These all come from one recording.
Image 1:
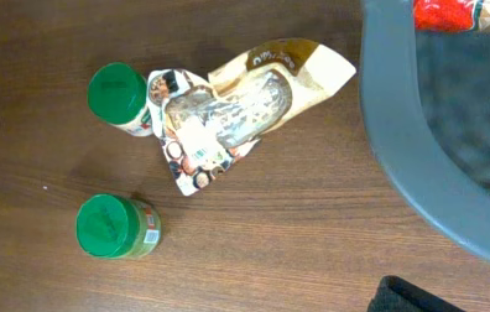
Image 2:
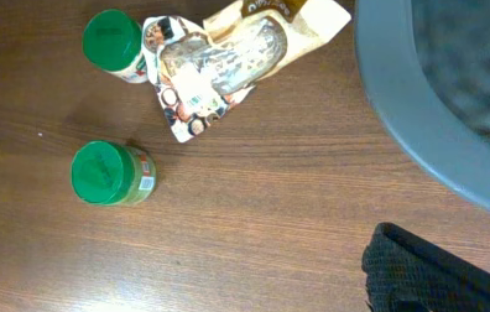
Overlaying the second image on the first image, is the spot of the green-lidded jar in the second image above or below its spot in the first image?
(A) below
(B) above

B

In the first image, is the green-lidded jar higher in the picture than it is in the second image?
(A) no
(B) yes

A

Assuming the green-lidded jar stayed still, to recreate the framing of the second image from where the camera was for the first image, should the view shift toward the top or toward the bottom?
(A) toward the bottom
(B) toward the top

A

